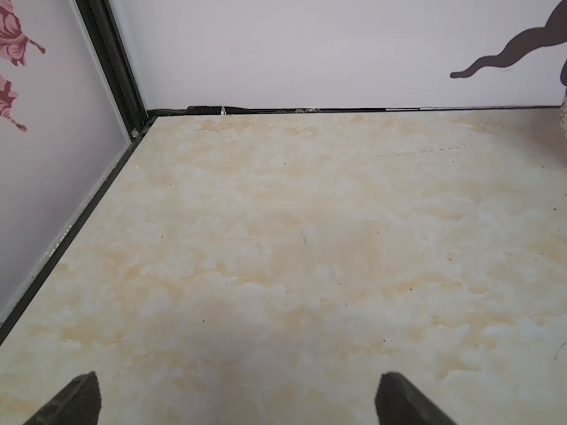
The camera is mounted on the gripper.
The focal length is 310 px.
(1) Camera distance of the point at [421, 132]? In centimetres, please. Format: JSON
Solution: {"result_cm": 39.7}
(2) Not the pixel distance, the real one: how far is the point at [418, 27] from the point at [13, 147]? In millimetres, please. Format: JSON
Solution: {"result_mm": 487}
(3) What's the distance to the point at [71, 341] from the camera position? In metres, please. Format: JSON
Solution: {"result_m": 0.218}
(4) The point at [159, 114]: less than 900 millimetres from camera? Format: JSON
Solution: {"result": true}
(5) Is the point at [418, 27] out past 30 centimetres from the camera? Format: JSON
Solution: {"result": true}
